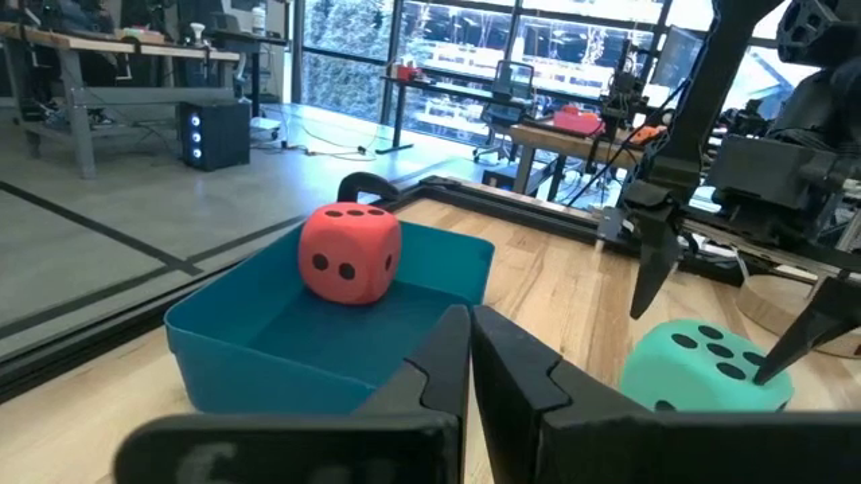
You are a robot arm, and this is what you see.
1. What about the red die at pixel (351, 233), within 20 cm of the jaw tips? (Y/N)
N.
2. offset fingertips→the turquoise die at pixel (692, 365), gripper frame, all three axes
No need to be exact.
Right 16 cm, down 11 cm, forward 14 cm.
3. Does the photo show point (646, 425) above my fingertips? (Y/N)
N.
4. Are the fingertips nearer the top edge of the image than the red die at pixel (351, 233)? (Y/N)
N.
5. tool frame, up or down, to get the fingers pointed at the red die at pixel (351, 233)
Down.
